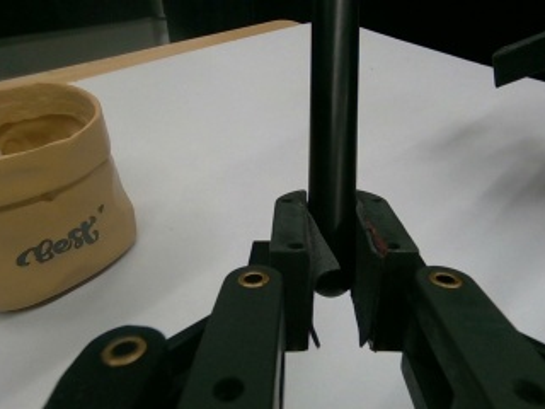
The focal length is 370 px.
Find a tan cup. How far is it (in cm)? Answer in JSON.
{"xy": [34, 220], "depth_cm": 14.7}
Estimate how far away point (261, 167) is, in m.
0.267
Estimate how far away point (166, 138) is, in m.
0.290
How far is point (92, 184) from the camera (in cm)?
16.1
